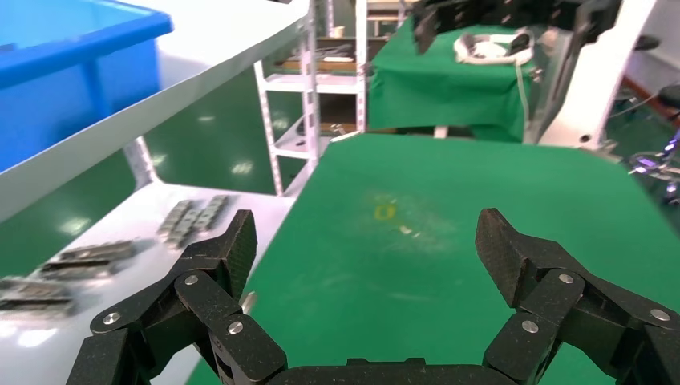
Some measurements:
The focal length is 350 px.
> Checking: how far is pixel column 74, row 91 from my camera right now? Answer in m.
0.217 m
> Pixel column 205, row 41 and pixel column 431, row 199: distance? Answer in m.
0.427 m
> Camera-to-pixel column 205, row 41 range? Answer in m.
0.475 m
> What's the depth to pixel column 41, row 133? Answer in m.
0.208 m
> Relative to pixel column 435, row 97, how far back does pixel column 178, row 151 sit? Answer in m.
1.049 m
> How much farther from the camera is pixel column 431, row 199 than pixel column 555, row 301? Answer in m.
0.516 m
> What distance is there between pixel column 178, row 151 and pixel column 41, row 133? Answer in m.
2.411 m
